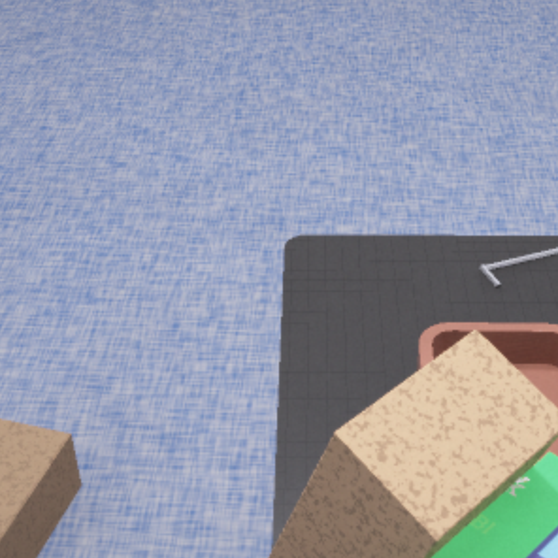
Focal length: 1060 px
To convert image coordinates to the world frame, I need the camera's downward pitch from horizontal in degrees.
About 36 deg

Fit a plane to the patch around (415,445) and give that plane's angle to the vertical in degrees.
About 70 deg

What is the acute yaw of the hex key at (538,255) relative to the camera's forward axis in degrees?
About 71 deg

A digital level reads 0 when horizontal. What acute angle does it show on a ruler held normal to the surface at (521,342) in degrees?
About 0 deg

